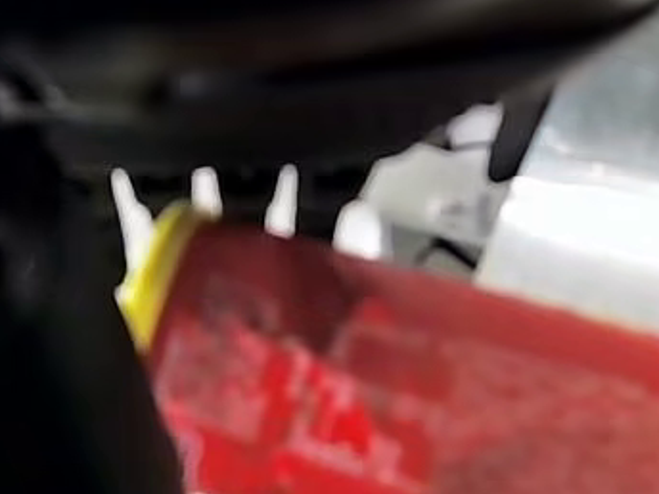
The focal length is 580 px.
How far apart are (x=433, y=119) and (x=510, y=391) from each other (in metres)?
0.057

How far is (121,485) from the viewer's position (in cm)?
6.2

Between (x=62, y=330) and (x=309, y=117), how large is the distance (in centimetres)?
3.5

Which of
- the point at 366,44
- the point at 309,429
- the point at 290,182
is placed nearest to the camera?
the point at 366,44

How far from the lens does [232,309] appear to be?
0.332 feet

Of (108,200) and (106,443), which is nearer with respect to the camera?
(106,443)

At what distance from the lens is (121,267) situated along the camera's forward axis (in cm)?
9.8

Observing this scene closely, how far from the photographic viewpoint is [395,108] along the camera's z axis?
6.4 centimetres

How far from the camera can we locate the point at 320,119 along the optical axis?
0.211ft

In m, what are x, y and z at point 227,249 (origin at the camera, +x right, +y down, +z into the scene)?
(-0.019, 0.001, 0.106)

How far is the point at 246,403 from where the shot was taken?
9.7 cm

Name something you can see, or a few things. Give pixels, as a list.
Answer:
- can (550,479)

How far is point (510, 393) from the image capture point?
0.104 metres

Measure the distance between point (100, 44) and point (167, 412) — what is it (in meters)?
0.068

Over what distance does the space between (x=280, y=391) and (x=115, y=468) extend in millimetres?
40

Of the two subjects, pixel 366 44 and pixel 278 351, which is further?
pixel 278 351

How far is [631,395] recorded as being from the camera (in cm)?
10.5

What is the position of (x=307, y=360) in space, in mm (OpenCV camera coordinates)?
(-4, 20, 99)
